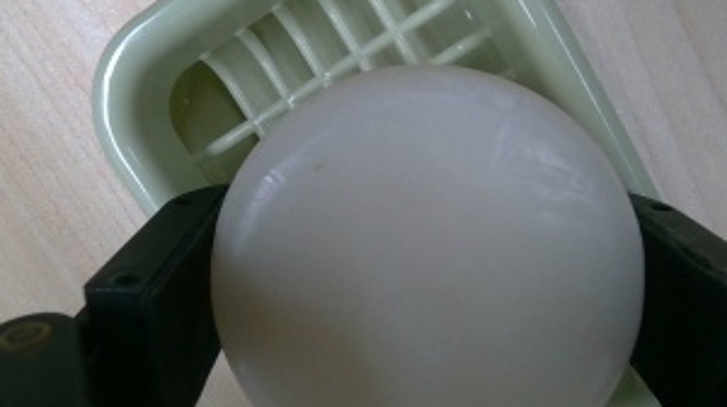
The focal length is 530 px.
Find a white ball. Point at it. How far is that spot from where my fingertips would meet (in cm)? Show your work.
Where the fingertips would meet: at (401, 209), depth ~ 11.2 cm
White ball: at (427, 262), depth ~ 7.2 cm
Ahead = object depth - fingertip depth = 7.2 - 11.2 = -4.0 cm
Right of the fingertips ~ 0.0 cm
Down from the fingertips ~ 0.5 cm
Total distance = sqrt(ahead**2 + right**2 + down**2) = sqrt((-4.0)**2 + 0.0**2 + 0.5**2) = 4.0 cm
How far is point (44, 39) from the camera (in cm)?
12.8
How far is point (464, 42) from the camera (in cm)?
11.4
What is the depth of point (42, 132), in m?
0.132
